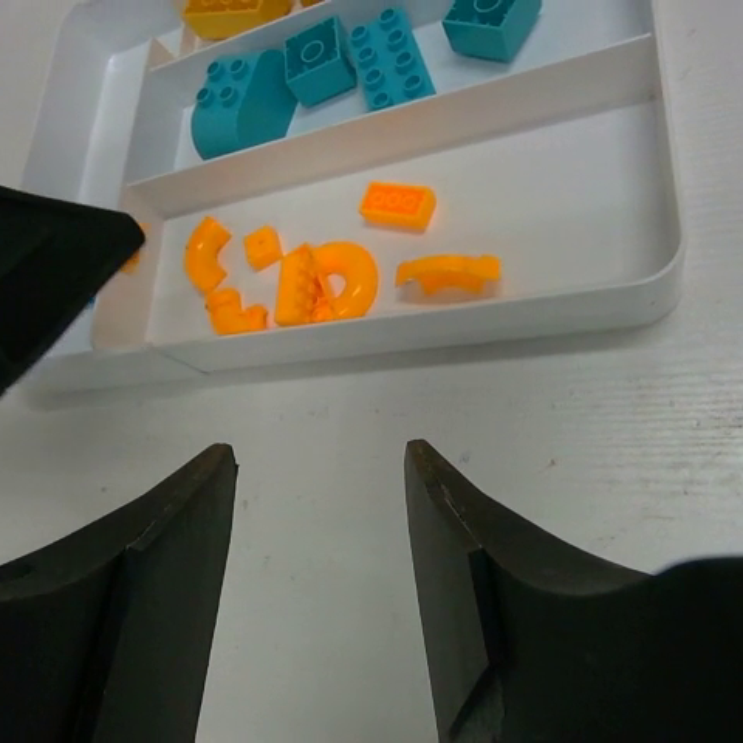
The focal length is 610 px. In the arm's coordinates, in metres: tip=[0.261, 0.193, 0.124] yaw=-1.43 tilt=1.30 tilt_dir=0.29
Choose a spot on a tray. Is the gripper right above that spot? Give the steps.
Tray: pixel (542, 150)
Going straight down, the gripper lands at: (452, 517)
Gap right in the picture: about 0.055 m
Gap up in the picture: about 0.149 m
Picture right, in the arm's axes = (cos(yaw), sin(yaw)) = (cos(-1.43), sin(-1.43)) = (0.140, -0.990)
Picture up, in the arm's axes = (-sin(yaw), cos(yaw)) = (0.990, 0.140)
Move = gap right * picture right + gap up * picture up = 0.055 * (0.140, -0.990) + 0.149 * (0.990, 0.140) = (0.155, -0.034) m
Target = tip + move = (0.261, 0.193) + (0.155, -0.034) = (0.416, 0.159) m
Distance to move = sqrt(0.155^2 + (-0.034)^2) = 0.159 m
Lined up (within 0.02 m)? 0.159 >= 0.02, so no
